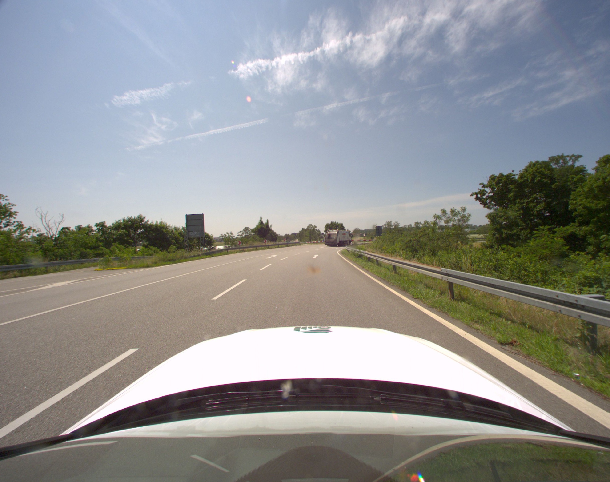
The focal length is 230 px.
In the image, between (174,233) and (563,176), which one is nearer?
(563,176)

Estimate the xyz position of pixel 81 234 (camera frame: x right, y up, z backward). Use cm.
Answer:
(-2268, 48, -2270)

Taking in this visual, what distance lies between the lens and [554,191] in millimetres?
33483

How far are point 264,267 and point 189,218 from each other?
15475 millimetres

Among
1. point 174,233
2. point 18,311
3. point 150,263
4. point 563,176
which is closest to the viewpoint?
point 18,311

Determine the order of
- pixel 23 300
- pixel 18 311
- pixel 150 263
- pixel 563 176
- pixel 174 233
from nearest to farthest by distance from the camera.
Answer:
pixel 18 311 → pixel 23 300 → pixel 150 263 → pixel 563 176 → pixel 174 233

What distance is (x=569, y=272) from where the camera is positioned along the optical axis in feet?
24.7

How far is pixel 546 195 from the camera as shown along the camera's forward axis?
3232cm

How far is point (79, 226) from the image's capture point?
24.0m

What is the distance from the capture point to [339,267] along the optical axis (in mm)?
12866

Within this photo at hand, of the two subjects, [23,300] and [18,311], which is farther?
[23,300]

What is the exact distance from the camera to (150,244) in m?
36.2

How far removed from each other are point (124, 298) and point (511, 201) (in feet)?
174

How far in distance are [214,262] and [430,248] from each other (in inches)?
617

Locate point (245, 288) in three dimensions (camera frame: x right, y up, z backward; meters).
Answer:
(-2.04, -1.55, -7.35)

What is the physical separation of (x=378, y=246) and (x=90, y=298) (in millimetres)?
27647

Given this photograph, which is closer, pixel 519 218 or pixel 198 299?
pixel 198 299

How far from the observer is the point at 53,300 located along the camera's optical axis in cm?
638

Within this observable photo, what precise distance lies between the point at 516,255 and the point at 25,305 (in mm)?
15914

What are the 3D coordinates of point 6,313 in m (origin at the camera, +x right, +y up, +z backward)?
(-6.78, -1.64, -5.11)

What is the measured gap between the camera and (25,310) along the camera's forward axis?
5.38 m

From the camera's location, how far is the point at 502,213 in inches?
1229

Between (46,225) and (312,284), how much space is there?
2725 centimetres
